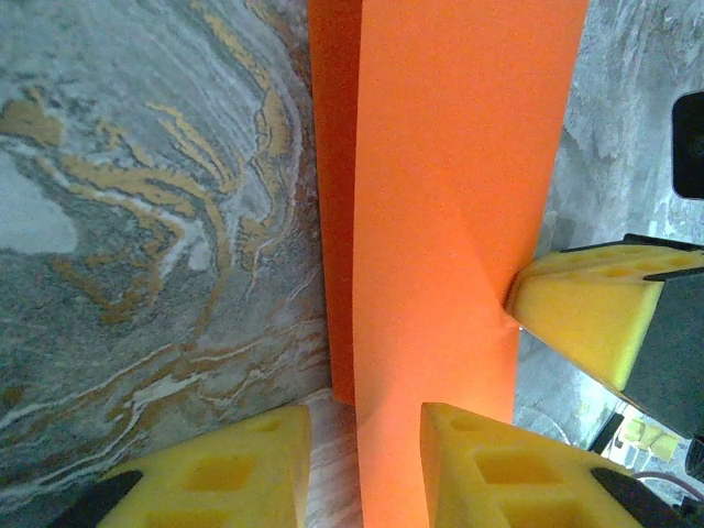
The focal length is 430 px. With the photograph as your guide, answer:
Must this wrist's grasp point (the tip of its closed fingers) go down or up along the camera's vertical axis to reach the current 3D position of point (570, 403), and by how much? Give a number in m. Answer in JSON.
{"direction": "down", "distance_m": 0.056}

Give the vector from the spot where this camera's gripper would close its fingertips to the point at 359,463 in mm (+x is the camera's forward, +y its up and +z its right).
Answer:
(19, -17, -1)

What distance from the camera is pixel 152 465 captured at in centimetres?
6.5

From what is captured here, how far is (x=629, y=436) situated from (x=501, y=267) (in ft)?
1.574

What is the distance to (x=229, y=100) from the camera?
61 mm

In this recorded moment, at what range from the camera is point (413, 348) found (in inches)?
4.56

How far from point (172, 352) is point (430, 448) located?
0.161ft

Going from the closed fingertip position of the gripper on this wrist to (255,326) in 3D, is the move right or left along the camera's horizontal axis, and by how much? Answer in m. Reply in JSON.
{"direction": "left", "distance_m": 0.019}

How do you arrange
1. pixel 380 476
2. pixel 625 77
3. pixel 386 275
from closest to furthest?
pixel 386 275
pixel 380 476
pixel 625 77

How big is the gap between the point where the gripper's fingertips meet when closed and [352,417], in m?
0.015

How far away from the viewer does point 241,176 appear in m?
0.066

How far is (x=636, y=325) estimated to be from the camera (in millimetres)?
125

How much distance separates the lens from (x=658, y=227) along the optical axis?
31.6cm

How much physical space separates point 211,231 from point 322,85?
0.099ft

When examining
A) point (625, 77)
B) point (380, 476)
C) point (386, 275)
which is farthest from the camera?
point (625, 77)

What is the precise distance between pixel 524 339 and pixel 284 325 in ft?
0.427

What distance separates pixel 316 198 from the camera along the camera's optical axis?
0.078m

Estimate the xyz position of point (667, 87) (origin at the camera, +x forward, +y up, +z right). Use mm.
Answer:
(222, 92, 161)

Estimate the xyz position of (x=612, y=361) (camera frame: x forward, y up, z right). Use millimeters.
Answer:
(128, -29, 76)

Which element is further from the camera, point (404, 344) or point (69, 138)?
point (404, 344)

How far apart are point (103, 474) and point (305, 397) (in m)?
0.039

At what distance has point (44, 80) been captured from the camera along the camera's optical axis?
46 mm

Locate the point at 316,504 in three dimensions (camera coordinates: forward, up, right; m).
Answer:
(0.107, -0.060, -0.010)

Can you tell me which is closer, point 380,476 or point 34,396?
point 34,396

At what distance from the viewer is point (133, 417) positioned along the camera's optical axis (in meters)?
0.065

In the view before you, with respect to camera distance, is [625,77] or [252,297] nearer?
[252,297]

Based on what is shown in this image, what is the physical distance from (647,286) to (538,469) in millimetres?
82
